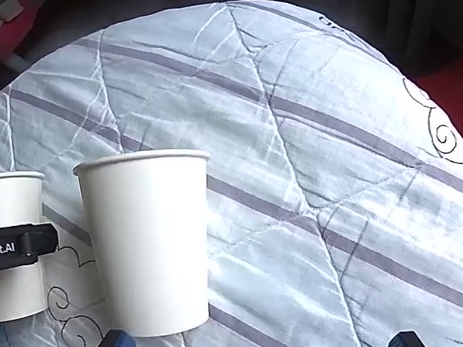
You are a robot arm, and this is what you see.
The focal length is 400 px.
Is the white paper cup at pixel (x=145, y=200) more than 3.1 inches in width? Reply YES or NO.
NO

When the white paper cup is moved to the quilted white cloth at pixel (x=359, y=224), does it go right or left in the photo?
right

